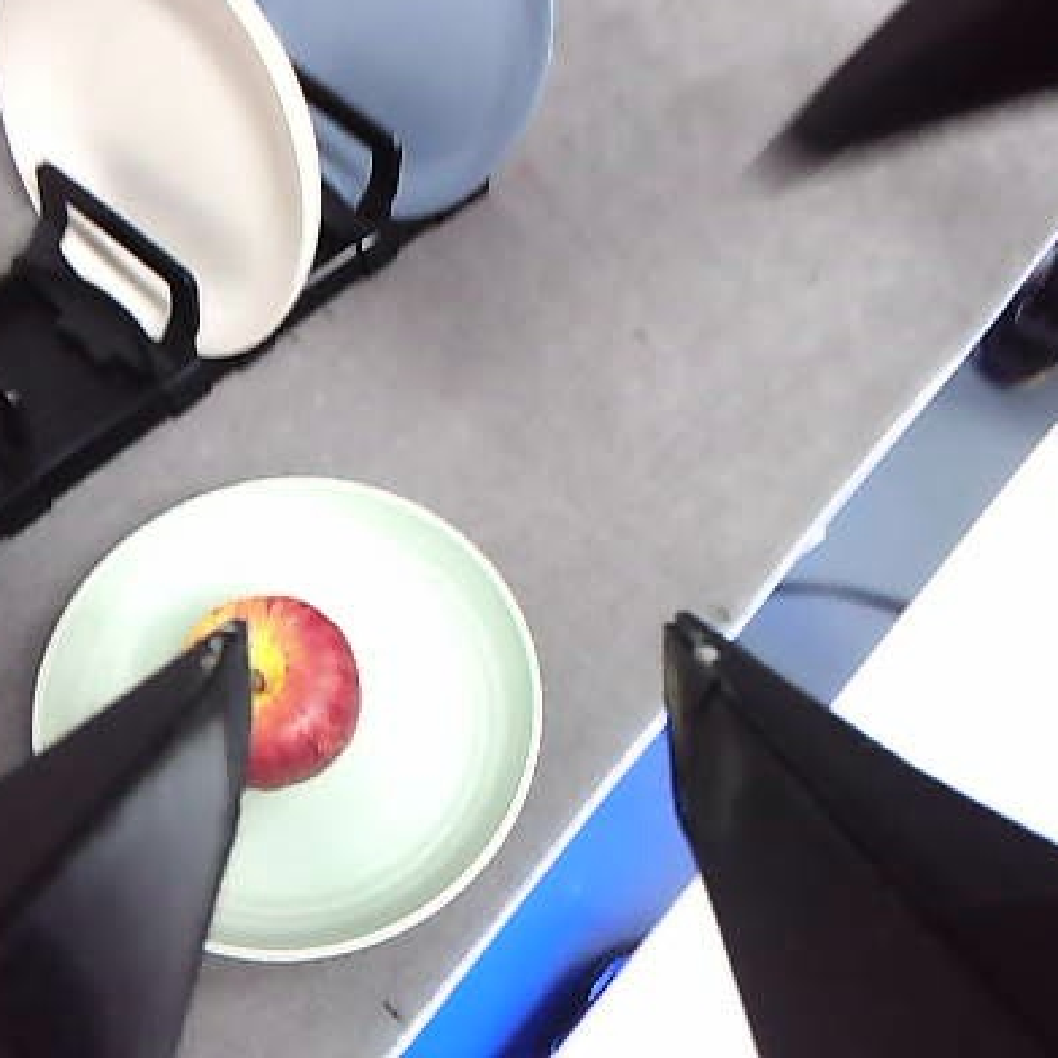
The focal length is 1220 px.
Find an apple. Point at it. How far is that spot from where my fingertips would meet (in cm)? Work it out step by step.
Where the fingertips would meet: pixel (470, 706), depth ≈ 12.3 cm
Apple: pixel (306, 705), depth ≈ 45.2 cm
Forward = object depth - fingertip depth = 45.2 - 12.3 = 32.9 cm
Right of the fingertips ≈ -5.8 cm
Down from the fingertips ≈ 7.9 cm
Straight-line distance = sqrt(forward^2 + right^2 + down^2) = sqrt(32.9^2 + (-5.8)^2 + 7.9^2) = 34.3 cm
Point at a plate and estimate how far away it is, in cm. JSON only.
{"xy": [144, 71], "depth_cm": 55.4}
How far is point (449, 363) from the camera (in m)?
0.62
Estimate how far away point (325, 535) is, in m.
0.55
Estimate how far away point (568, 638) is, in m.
0.54
